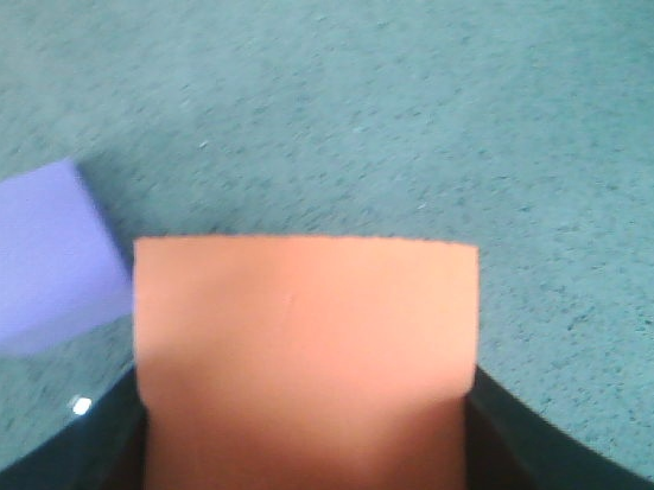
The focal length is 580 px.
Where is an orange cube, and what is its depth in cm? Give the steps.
Location: (304, 393)
Edge pixels: (144, 402), (463, 402)
Size in pixels = 463 − 144 = 319 px
Actual size ≈ 5.2 cm
Distance from the camera = focal length × actual size ÷ size in pixels = 580 × 5.2 ÷ 319 = 9.5 cm
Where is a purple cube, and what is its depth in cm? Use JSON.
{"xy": [23, 254], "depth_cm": 23.0}
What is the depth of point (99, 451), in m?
0.08
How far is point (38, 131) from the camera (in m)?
0.30
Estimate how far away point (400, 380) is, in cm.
9.6
